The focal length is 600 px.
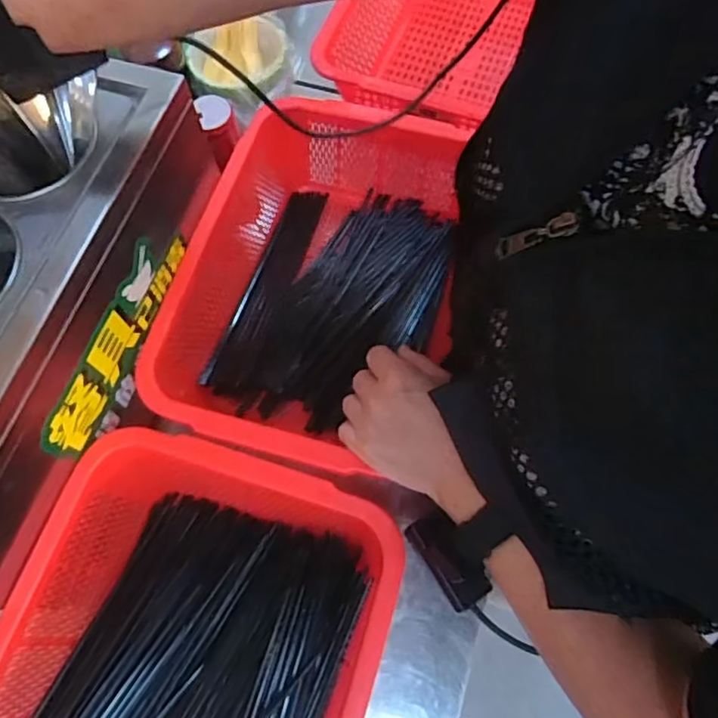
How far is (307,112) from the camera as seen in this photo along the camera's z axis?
23.24 inches

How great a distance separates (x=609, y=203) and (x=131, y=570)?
474 mm

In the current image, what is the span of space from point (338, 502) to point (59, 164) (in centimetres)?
34.9

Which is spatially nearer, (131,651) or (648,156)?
(648,156)

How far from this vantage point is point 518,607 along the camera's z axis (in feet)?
1.280

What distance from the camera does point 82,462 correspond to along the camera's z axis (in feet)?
1.518

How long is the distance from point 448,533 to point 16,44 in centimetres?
39.5

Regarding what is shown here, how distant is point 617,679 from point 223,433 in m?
0.312

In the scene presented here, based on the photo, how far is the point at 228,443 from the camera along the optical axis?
0.469 m

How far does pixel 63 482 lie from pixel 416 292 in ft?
1.185

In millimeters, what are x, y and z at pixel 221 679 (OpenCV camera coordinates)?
(-105, 243, 455)

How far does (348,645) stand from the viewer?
44.9 centimetres

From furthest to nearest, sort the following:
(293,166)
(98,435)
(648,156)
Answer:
(293,166) → (98,435) → (648,156)

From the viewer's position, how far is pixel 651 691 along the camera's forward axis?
13.20 inches

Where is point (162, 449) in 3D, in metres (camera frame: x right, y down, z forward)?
(-0.154, 0.070, 0.466)

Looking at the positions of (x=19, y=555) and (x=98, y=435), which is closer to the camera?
(x=19, y=555)

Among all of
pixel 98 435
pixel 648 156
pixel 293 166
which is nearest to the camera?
pixel 648 156

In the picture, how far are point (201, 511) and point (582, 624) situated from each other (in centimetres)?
32.4

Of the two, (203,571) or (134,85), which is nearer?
(134,85)

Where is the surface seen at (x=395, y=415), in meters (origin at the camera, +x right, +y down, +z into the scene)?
(0.026, 0.040, 0.428)

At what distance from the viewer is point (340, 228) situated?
25.20 inches

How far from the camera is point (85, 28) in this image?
12.89 inches

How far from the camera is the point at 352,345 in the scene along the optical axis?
600 mm
